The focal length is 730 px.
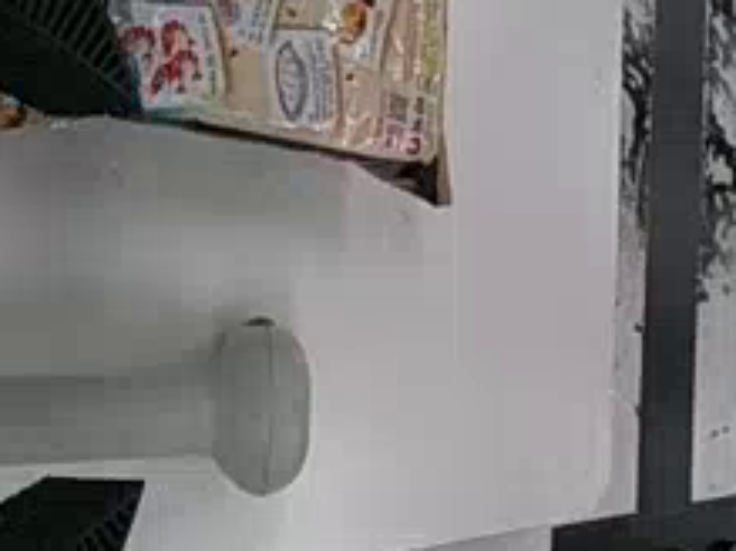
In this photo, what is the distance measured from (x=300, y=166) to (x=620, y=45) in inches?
12.63

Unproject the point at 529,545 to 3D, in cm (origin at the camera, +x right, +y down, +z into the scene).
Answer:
(12.0, 20.2, 53.3)

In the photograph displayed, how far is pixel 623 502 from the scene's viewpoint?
1907 millimetres

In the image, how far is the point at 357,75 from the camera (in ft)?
1.010

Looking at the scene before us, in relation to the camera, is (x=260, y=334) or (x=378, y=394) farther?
(x=378, y=394)

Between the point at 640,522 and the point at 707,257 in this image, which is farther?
the point at 707,257

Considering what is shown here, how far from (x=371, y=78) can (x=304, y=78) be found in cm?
3.3

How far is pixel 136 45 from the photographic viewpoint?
0.257m

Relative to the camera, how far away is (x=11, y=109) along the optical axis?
0.830 feet

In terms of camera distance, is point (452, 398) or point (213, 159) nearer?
point (213, 159)

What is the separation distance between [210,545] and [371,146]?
0.620ft

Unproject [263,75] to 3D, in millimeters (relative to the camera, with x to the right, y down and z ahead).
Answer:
(-40, -77, 284)

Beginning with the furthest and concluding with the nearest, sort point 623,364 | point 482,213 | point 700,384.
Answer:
1. point 700,384
2. point 623,364
3. point 482,213

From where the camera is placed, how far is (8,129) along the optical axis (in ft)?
0.836

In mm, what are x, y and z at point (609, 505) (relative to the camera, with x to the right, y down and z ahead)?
(630, 600, 1857)

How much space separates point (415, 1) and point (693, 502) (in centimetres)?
223.7

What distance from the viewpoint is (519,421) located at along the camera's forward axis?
461 mm

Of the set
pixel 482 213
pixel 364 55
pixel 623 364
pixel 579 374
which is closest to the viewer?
pixel 364 55

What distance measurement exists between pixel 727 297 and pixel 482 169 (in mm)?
2219

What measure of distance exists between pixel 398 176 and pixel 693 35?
227.0 cm

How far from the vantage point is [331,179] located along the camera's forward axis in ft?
1.227

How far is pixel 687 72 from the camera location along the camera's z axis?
7.288 feet

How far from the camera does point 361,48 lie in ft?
1.011
